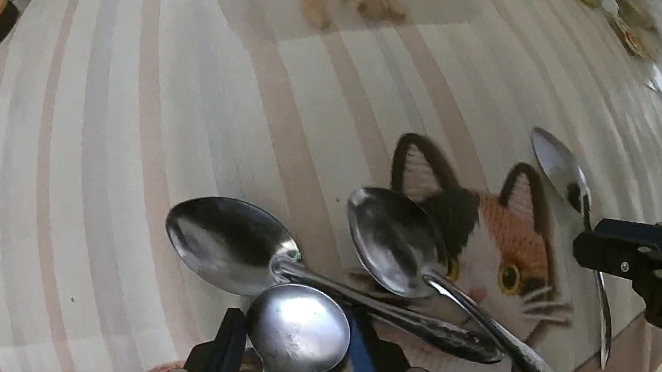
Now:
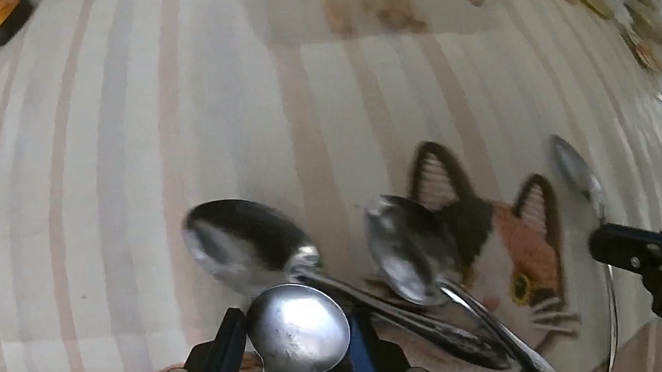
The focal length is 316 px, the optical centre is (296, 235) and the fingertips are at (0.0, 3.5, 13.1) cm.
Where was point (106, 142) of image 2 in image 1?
[91, 142]
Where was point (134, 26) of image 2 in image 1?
[116, 29]
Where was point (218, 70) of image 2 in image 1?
[199, 65]
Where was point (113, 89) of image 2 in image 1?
[97, 89]
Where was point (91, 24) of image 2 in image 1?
[74, 29]
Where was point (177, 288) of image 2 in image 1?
[162, 287]
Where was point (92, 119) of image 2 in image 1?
[77, 120]
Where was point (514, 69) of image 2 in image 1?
[496, 60]
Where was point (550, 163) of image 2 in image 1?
[537, 153]
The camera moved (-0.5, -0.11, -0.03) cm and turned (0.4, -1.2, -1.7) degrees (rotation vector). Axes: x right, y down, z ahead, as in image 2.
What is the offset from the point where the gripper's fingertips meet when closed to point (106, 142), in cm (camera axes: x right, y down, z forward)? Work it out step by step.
In image 1: (91, 142)
Lens distortion: too large to triangulate
Estimated depth: about 14.8 cm
Right of the camera: about -10.7 cm
Down from the camera: about -5.2 cm
From the fingertips = (right, down, depth) - fingertips = (-10.7, -5.2, 14.8) - (0.0, 3.5, 13.1) = (-10.7, -8.7, 1.7) cm
Between the fingers? no
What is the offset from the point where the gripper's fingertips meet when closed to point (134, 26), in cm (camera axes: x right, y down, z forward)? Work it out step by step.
In image 1: (116, 29)
Lens distortion: too large to triangulate
Estimated depth: about 15.9 cm
Right of the camera: about -11.0 cm
Down from the camera: about -14.2 cm
From the fingertips = (right, down, depth) - fingertips = (-11.0, -14.2, 15.9) - (0.0, 3.5, 13.1) = (-11.0, -17.7, 2.8) cm
Between the fingers? no
